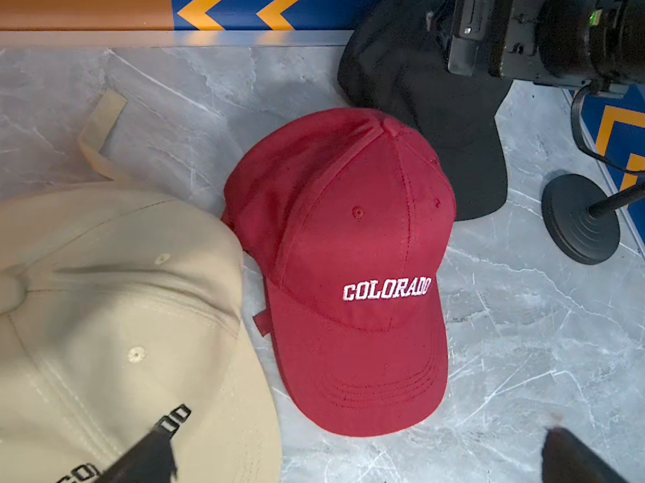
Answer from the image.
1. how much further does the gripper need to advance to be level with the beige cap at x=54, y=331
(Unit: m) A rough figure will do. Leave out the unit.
0.07
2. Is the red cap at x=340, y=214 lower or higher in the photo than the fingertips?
higher
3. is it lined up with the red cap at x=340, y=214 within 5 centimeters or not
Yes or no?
yes
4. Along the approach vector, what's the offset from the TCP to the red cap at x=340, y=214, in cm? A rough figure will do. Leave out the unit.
19
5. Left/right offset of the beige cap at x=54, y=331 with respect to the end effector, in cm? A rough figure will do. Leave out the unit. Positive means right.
-14
